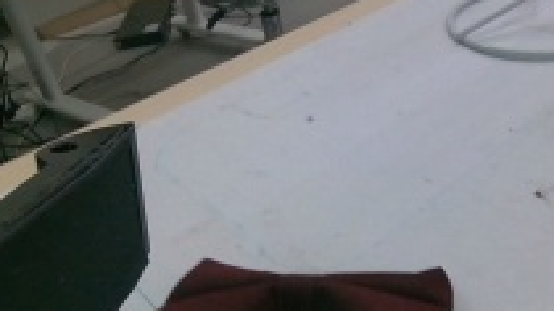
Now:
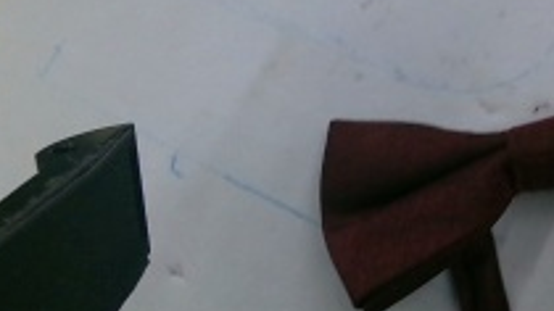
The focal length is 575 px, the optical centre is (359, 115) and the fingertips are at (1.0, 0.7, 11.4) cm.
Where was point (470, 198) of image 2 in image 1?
[241, 299]
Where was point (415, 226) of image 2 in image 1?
[204, 308]
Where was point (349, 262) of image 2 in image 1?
out of view
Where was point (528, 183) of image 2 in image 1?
[285, 307]
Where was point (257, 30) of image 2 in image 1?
[199, 210]
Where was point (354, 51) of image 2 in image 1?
[245, 233]
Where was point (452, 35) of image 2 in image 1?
[304, 238]
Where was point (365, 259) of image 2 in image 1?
out of view
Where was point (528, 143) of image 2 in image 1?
[292, 282]
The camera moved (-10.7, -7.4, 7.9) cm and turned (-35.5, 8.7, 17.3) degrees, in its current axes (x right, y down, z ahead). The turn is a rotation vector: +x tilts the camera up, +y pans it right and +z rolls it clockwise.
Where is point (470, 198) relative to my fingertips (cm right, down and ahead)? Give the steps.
In image 1: (241, 299)
Lens distortion: small
With the camera's turn undone = (241, 299) rotated by (35.5, -8.7, -17.3) degrees = (155, -22)
Disparity in x = 155 − 470 = -315 px
Pixels from centre = 155 − 359 = -204 px
Depth = (focal length × move right − pixels from centre × move ahead) / disparity = (575 × (-10.7) − (-204) × 7.9) / (-315) = (-6152.5 − (-1611.6)) / (-315) = -4540.9 / (-315) = 14.4 cm
Right of the camera = (x − centre x) × depth / focal length = (470 − 359) × 14.4 / 575 = 2.8 cm
Down from the camera = (y − centre y) × depth / focal length = (198 − 115) × 14.4 / 575 = 2.1 cm
From the fingertips = (right, down, depth) − fingertips = (2.8, 2.1, 14.4) − (1.0, 0.7, 11.4) = (1.8, 1.4, 3.0) cm
Would closing now pinch that exact spot? no
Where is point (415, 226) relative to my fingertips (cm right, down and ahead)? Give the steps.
In image 1: (204, 308)
Lens distortion: small
With the camera's turn undone = (204, 308) rotated by (35.5, -8.7, -17.3) degrees = (123, -2)
Disparity in x = 123 − 415 = -292 px
Pixels from centre = 123 − 359 = -236 px
Depth = (focal length × move right − pixels from centre × move ahead) / disparity = (575 × (-10.7) − (-236) × 7.9) / (-292) = (-6152.5 − (-1864.4)) / (-292) = -4288.1 / (-292) = 14.7 cm
Right of the camera = (x − centre x) × depth / focal length = (415 − 359) × 14.7 / 575 = 1.4 cm
Down from the camera = (y − centre y) × depth / focal length = (226 − 115) × 14.7 / 575 = 2.8 cm
From the fingertips = (right, down, depth) − fingertips = (1.4, 2.8, 14.7) − (1.0, 0.7, 11.4) = (0.4, 2.1, 3.3) cm
Would closing now pinch that exact spot? no
